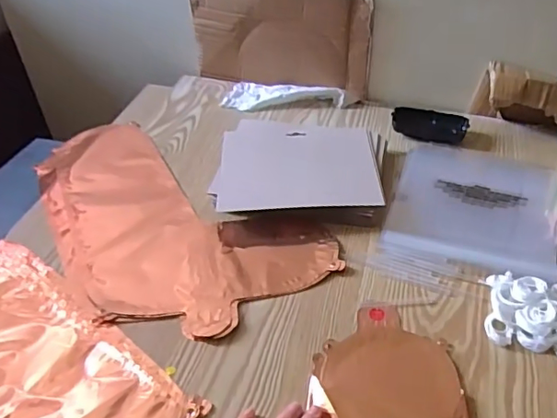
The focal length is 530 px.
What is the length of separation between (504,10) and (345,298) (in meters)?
0.496

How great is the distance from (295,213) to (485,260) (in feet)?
0.772

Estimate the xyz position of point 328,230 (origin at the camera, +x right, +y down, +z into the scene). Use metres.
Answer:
(0.061, 0.026, 0.620)

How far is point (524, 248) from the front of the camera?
581 millimetres

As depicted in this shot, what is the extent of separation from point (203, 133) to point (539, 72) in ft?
1.683

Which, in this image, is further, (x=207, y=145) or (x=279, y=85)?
(x=279, y=85)

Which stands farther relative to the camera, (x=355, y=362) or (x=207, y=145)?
(x=207, y=145)

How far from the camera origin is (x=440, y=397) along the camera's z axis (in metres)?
0.435

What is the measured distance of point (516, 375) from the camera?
453 mm

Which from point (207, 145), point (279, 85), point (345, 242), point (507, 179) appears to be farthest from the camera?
point (279, 85)

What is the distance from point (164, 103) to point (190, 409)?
1.828 feet

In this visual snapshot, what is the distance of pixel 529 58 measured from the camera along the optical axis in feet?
2.470

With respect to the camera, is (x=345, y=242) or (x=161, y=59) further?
(x=161, y=59)

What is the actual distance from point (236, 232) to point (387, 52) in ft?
1.277

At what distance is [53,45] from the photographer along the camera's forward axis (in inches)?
44.32

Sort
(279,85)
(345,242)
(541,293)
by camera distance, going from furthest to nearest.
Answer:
1. (279,85)
2. (345,242)
3. (541,293)

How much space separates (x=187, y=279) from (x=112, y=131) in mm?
336

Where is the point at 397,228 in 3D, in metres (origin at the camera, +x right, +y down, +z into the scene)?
(0.142, 0.024, 0.611)

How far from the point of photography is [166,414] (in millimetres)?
449

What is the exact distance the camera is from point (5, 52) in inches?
46.29

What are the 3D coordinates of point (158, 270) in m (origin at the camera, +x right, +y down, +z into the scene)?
(-0.125, 0.066, 0.584)

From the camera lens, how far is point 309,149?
2.347 ft

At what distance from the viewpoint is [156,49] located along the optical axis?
3.993 feet
